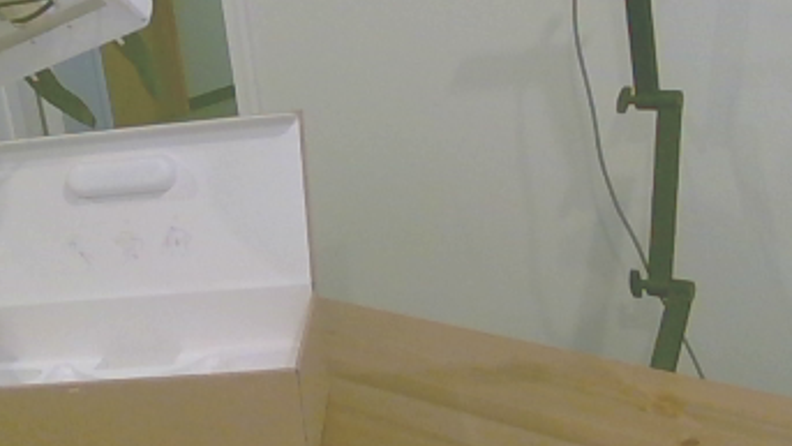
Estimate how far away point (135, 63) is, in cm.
95.3
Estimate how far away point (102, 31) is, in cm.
91.5
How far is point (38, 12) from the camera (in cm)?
88.6
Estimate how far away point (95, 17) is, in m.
0.904
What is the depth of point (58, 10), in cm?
90.1
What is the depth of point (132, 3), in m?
0.889
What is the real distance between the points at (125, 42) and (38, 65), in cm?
9.7
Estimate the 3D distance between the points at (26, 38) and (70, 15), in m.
0.056
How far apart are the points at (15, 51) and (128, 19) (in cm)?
12.7
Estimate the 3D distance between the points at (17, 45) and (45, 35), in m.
0.033
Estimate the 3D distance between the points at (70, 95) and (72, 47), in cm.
7.7
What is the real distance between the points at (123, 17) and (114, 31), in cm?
2.0
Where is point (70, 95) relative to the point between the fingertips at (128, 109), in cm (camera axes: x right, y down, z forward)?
-5.8, -1.4, -2.4
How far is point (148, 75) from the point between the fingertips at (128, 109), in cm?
6.7
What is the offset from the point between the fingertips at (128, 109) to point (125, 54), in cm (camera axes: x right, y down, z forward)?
1.0, -5.4, -6.8
